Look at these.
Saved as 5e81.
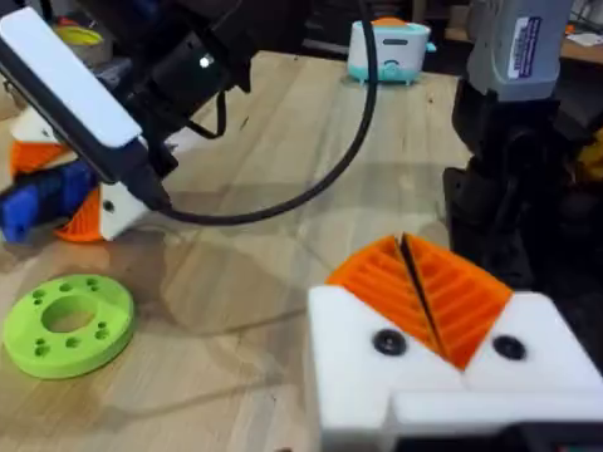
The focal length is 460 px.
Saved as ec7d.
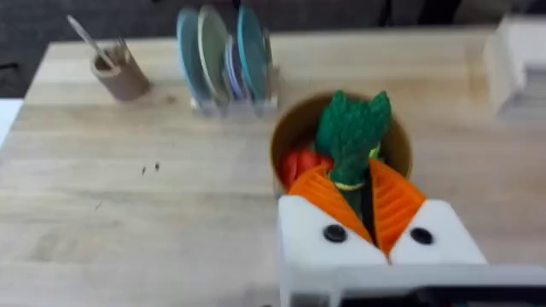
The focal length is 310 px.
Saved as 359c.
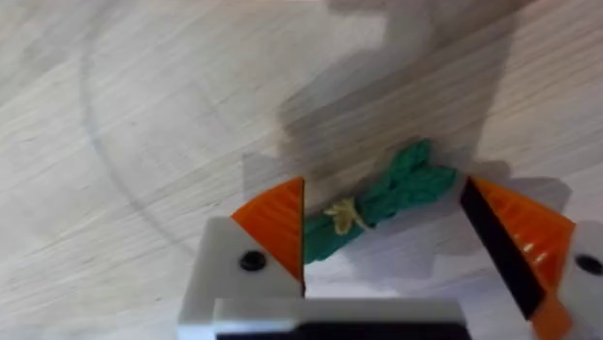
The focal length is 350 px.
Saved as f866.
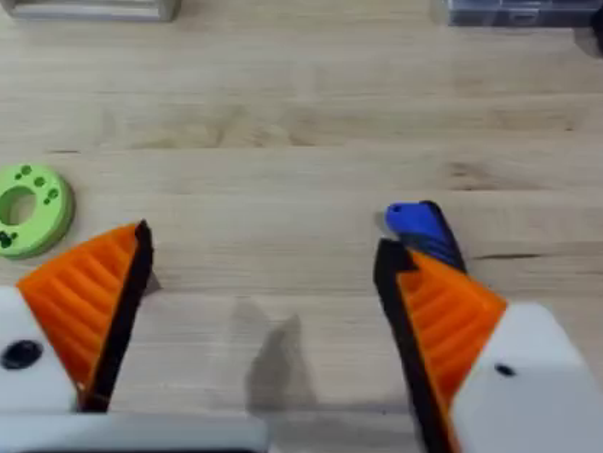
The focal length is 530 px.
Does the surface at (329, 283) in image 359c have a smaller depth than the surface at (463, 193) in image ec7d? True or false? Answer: true
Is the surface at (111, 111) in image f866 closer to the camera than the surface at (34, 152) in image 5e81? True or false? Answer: false
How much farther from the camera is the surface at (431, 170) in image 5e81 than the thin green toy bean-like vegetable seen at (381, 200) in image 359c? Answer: 0.390 m
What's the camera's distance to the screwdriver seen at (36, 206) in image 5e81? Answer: approx. 0.390 m
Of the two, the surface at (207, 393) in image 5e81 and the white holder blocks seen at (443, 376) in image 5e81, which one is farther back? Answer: the surface at (207, 393) in image 5e81
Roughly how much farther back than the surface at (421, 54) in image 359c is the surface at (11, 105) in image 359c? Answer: approx. 0.046 m
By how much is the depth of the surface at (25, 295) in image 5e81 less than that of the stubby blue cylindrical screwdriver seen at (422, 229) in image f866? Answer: 0.075 m
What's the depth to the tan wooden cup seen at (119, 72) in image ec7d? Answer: approx. 0.439 m
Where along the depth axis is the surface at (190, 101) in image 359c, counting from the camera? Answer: approx. 0.202 m
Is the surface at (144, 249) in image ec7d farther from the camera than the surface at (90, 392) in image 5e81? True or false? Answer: true
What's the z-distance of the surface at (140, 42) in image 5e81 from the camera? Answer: approx. 0.334 m
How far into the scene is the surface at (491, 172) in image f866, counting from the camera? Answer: approx. 0.468 m
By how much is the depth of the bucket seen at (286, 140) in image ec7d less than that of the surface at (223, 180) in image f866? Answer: 0.123 m
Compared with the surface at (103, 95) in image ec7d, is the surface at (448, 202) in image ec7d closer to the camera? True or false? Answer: true
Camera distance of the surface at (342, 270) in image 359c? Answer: approx. 0.236 m
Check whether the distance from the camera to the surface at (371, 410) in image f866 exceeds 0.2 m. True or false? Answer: true
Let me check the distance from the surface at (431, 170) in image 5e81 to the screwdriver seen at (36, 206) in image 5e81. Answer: approx. 0.443 m
